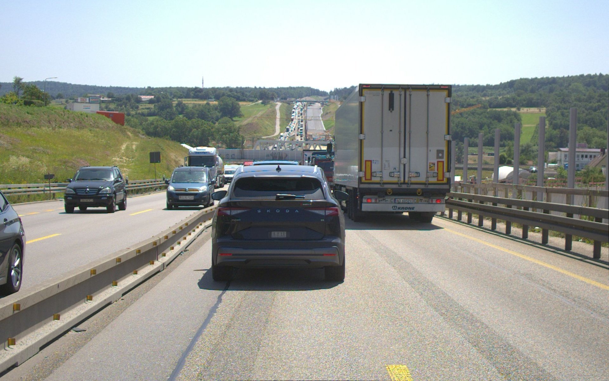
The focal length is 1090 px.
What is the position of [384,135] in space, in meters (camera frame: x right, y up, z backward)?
(2.28, 1.42, -30.12)

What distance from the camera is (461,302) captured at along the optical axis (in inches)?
511

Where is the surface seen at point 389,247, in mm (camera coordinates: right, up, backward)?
(1753, -1214, -21861)

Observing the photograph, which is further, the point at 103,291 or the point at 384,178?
the point at 384,178

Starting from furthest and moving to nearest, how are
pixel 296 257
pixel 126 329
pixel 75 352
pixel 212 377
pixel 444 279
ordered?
pixel 444 279, pixel 296 257, pixel 126 329, pixel 75 352, pixel 212 377

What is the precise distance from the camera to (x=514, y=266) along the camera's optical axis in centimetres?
1794

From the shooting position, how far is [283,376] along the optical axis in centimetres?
819

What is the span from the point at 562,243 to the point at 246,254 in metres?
12.2

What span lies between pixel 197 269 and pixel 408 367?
8638 millimetres

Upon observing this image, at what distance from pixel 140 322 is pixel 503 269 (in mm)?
7988

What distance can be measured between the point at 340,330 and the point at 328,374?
7.86 ft

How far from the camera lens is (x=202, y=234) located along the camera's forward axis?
920 inches

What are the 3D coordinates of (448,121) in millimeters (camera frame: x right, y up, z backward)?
(4041, 1786, -30088)

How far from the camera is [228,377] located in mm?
8067

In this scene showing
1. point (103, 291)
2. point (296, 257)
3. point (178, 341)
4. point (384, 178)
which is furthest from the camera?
point (384, 178)

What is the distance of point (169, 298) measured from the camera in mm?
13100

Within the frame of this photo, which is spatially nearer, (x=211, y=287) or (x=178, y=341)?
(x=178, y=341)

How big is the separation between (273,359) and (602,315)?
4639 millimetres

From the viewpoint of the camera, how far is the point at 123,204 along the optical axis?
41.3 m

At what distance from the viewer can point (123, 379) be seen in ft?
26.2

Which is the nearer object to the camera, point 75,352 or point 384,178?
point 75,352

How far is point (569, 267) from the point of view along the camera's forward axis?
1784cm

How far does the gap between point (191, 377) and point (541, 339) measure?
143 inches
